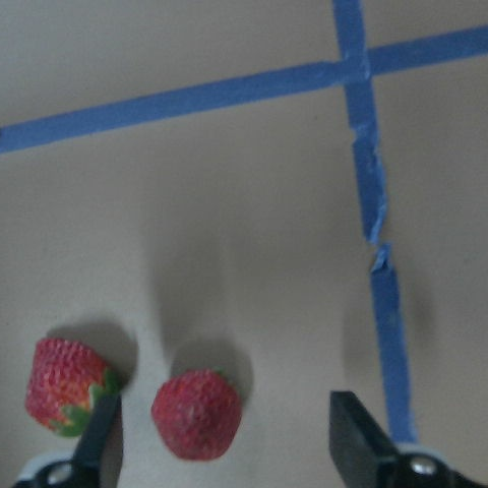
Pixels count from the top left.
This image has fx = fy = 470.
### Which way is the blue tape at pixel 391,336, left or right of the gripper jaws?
Right.

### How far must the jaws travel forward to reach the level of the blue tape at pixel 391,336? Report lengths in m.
0.014 metres.

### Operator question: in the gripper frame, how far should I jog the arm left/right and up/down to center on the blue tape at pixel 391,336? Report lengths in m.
0.061 metres right and 0.024 metres up.

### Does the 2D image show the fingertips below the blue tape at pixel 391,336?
Yes.

